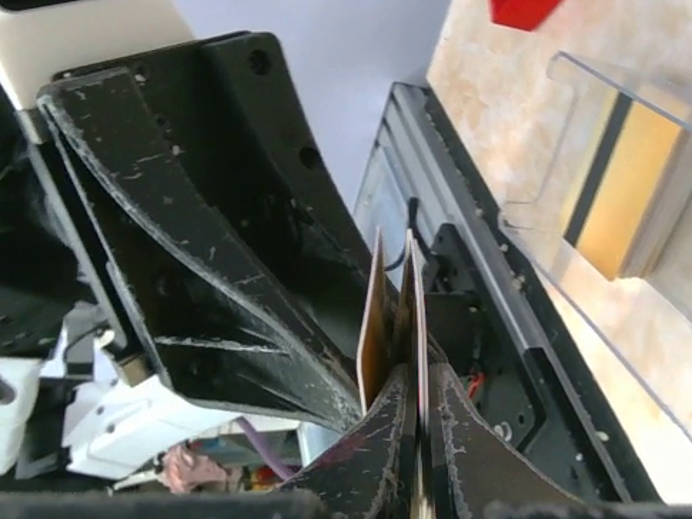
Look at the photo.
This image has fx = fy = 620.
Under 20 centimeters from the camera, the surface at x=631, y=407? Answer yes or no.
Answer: No
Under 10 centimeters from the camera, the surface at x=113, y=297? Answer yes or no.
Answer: No
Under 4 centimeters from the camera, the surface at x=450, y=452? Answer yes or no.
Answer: No
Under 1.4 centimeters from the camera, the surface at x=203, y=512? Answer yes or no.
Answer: No
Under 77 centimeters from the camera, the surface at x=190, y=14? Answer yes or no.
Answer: Yes
